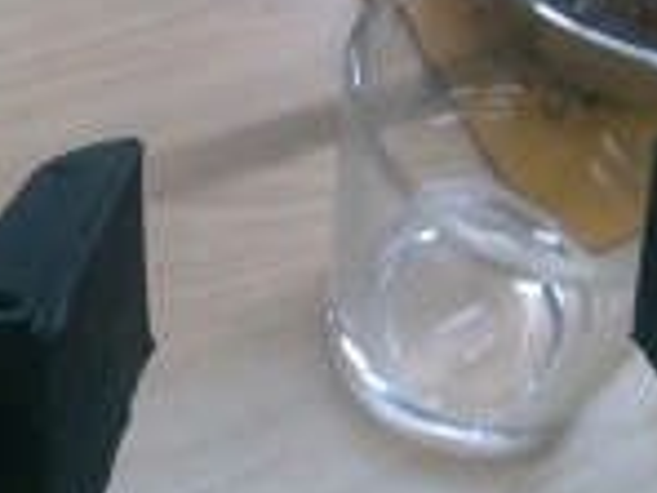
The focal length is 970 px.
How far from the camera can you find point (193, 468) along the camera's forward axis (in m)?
0.207

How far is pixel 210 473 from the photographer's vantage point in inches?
8.14

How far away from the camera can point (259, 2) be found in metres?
0.283

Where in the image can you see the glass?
[512, 206]

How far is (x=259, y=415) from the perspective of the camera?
0.704 feet

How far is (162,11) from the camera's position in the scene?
10.91 inches

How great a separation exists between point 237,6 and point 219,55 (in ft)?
0.067

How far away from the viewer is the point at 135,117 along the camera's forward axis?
0.838ft

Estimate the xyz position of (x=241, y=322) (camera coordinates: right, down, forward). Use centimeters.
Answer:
(-2.0, 1.7, 22.6)

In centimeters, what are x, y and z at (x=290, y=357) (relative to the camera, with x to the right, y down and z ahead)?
(-0.9, 2.5, 22.3)

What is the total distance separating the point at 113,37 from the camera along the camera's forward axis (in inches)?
10.61

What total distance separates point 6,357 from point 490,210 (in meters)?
0.191

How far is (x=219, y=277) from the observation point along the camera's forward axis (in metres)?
0.232
